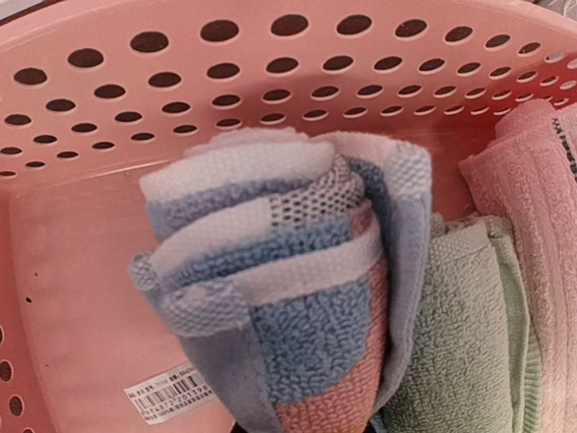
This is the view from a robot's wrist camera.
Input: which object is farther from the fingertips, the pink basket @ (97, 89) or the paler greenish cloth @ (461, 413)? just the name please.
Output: the pink basket
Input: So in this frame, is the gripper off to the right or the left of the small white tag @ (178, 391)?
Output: right
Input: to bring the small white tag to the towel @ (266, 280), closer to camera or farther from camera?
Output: closer
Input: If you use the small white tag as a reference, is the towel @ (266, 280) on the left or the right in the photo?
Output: right
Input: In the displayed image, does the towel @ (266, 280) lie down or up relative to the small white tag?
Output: up
